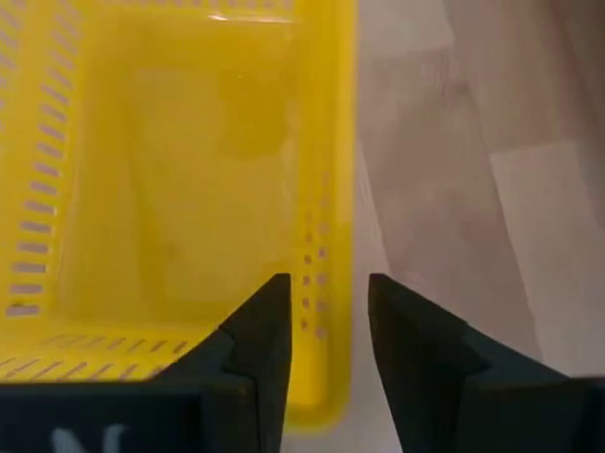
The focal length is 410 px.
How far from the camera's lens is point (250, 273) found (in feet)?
0.509

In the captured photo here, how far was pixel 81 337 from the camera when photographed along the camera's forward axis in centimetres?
14.1

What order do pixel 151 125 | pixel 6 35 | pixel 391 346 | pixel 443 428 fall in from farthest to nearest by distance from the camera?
pixel 151 125 → pixel 6 35 → pixel 391 346 → pixel 443 428

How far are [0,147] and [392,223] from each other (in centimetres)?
13.9

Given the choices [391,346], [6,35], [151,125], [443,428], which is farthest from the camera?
[151,125]

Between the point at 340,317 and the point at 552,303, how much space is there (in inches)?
4.15

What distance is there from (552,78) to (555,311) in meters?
0.099

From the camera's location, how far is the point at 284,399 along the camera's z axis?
85mm

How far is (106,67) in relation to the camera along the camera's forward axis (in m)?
0.167

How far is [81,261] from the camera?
15.4 cm

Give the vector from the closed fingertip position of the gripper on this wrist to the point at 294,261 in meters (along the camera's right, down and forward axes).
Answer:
(-0.012, -0.005, 0.042)

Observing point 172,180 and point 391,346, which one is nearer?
point 391,346

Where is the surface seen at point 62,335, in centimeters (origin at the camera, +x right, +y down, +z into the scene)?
(-8.5, 3.9, 14.1)

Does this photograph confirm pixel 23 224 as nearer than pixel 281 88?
Yes

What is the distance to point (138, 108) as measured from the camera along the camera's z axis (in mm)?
165

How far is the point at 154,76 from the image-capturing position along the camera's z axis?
0.551ft

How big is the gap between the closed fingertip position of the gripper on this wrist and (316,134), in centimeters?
5.5

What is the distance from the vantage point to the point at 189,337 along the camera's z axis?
0.478 feet

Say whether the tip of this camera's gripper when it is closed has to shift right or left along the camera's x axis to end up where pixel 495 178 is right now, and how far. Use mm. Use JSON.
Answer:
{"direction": "right", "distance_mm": 70}

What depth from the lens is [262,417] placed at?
6.2 centimetres

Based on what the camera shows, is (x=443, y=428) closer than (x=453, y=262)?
Yes

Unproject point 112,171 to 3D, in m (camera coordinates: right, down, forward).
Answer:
(-0.076, -0.022, 0.161)

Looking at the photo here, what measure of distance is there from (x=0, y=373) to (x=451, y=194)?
0.535ft

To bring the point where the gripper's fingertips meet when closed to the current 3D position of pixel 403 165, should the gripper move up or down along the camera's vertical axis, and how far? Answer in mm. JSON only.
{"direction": "up", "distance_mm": 43}

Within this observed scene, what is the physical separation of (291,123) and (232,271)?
64mm

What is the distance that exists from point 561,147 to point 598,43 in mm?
52

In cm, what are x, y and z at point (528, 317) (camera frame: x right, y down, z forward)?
(8.7, 3.5, 15.7)
